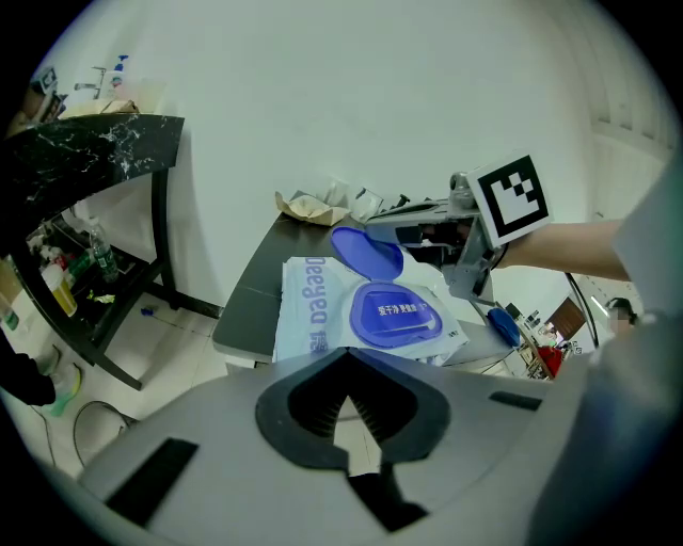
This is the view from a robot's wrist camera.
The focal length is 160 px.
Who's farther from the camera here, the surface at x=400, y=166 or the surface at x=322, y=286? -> The surface at x=400, y=166
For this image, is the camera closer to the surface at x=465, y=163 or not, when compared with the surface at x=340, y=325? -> Nope
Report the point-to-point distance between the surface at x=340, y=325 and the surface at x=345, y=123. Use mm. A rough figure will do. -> Roughly 497 mm
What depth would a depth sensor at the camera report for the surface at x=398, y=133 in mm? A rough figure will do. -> Roughly 372 mm
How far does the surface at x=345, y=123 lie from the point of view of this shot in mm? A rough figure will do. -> Roughly 343 mm
